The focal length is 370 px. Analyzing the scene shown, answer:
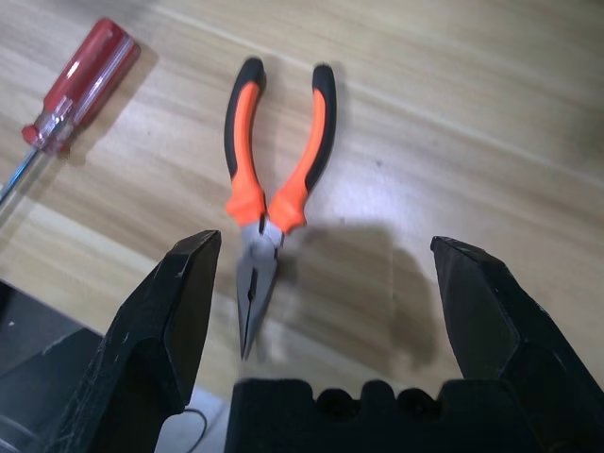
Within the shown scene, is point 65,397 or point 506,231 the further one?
point 65,397

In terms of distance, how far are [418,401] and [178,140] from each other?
202 mm

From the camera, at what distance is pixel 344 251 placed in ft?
0.685

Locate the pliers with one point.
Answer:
(244,153)

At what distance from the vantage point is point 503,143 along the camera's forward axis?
20.1 centimetres

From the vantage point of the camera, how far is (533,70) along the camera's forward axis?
200 millimetres

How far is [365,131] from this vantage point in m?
0.211

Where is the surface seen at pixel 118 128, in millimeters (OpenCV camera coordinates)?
(-109, -59, 230)

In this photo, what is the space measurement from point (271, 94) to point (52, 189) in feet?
0.489

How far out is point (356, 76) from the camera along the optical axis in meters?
0.213

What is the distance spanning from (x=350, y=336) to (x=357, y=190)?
0.081 metres

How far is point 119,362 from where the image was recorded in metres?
0.071

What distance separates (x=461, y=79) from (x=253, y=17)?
0.414 ft

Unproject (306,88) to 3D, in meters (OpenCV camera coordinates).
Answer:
(0.006, -0.079, 0.216)

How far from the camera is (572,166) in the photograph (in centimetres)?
19.6

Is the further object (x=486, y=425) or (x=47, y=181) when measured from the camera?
(x=47, y=181)

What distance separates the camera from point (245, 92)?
0.207m

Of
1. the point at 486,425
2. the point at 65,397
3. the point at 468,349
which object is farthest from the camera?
the point at 65,397
